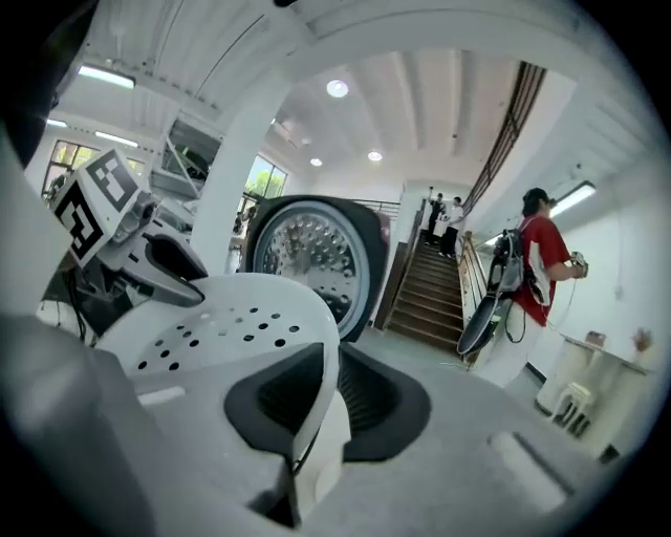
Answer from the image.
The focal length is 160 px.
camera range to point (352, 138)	4868 mm
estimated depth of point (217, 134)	883 mm
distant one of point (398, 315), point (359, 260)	point (398, 315)
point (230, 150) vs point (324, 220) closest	point (324, 220)
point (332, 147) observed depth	5402 mm
